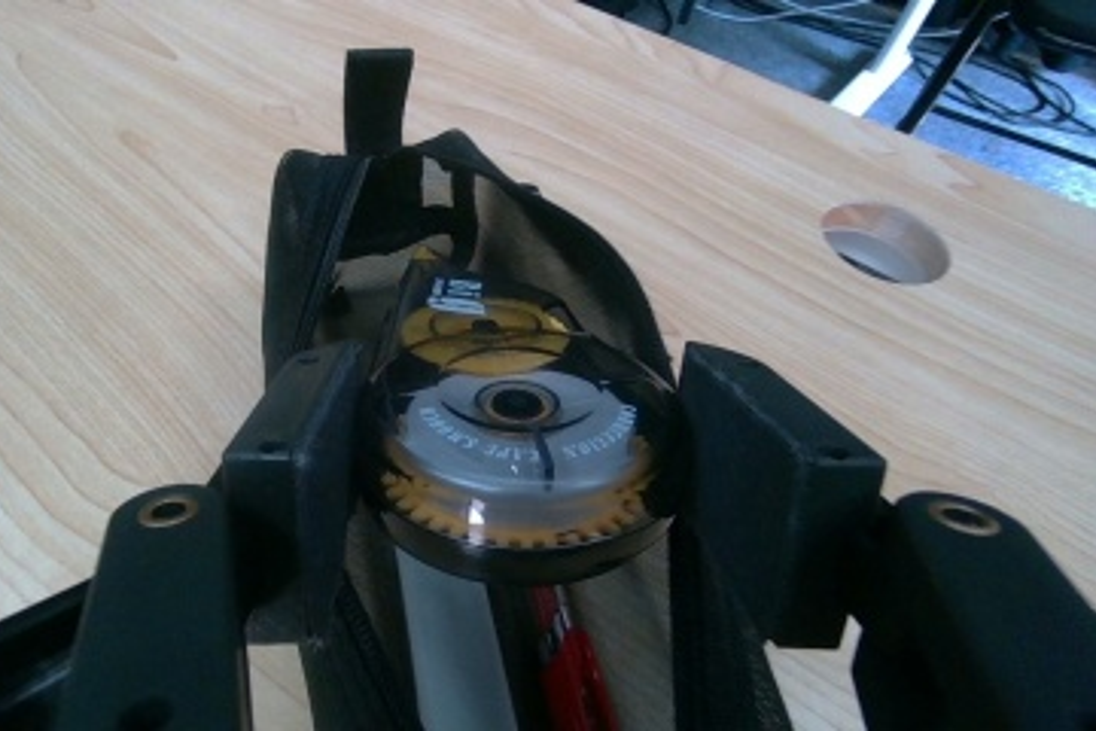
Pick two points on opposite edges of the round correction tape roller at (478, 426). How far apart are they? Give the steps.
Physical span ≈ 4.1 cm
Edge pixels: (371, 396), (661, 478)
Span in pixels = √((661 − 371)² + (478 − 396)²) = 301 px
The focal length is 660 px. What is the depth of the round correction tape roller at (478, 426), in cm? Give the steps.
Distance = focal length × physical span / span in pixels = 660 × 4.1 / 301 = 9.0 cm
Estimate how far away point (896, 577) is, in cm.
6.3
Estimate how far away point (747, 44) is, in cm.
155.3
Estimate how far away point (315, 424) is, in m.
0.075
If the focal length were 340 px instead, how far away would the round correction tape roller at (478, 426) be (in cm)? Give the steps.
Distance = focal length × physical span / span in pixels = 340 × 4.1 / 301 = 4.6 cm
